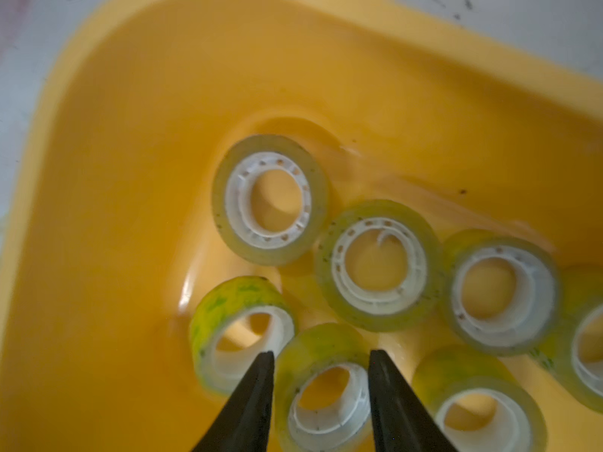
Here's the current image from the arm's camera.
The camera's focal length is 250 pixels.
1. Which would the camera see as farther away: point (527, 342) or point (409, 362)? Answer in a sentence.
Looking at point (527, 342) and point (409, 362), the one further back is point (409, 362).
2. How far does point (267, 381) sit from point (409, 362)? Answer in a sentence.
The estimated distance from point (267, 381) to point (409, 362) is 6.9 centimetres.
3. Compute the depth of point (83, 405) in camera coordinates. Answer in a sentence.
Along the camera's viewing axis, point (83, 405) is 10.1 centimetres out.
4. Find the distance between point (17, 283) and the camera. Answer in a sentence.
In this image, the depth of point (17, 283) is roughly 8.2 centimetres.
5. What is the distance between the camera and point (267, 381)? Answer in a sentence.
Point (267, 381) is at a depth of 8.5 centimetres.
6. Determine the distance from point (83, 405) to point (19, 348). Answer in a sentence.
As the crow flies, point (83, 405) to point (19, 348) is 3.1 centimetres.
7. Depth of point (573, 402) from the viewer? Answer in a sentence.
Relative to the camera, point (573, 402) sits at a depth of 10.3 centimetres.
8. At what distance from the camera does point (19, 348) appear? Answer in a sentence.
Judging by eye, point (19, 348) is 8.7 centimetres from the camera.
